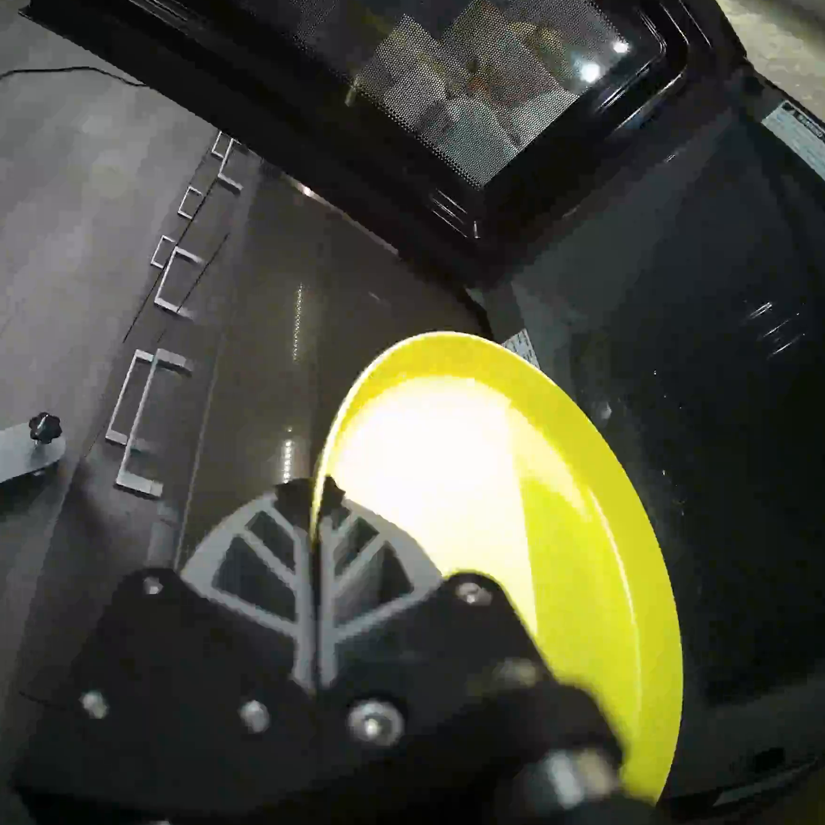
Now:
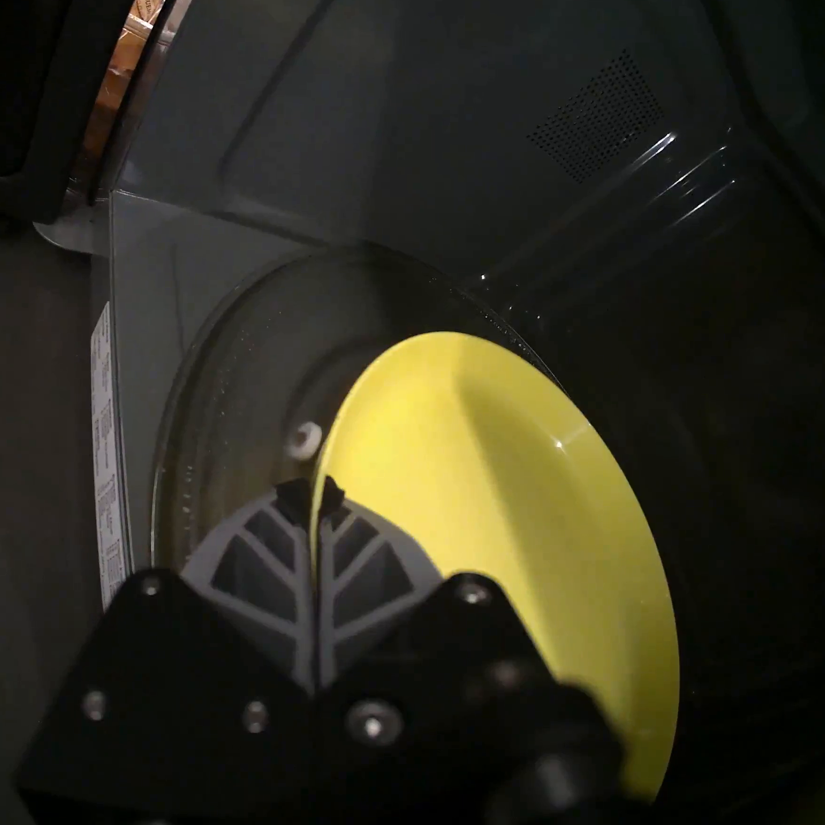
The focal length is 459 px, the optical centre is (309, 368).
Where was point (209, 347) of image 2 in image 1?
[572, 357]
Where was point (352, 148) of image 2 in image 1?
[619, 285]
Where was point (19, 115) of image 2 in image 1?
[498, 239]
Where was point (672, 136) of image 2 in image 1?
[771, 303]
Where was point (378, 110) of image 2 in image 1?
[638, 270]
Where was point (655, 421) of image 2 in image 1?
[751, 475]
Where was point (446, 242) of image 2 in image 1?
[641, 345]
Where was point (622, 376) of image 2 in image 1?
[733, 447]
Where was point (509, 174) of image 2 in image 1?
[685, 312]
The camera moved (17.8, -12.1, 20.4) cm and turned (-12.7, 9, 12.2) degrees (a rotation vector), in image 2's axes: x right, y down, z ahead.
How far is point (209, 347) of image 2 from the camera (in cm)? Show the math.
In image 1: (572, 357)
Lens distortion: too large to triangulate
Depth ≈ 16.9 cm
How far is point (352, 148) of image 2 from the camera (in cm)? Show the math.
In image 1: (619, 285)
Lens distortion: too large to triangulate
Depth ≈ 21.4 cm
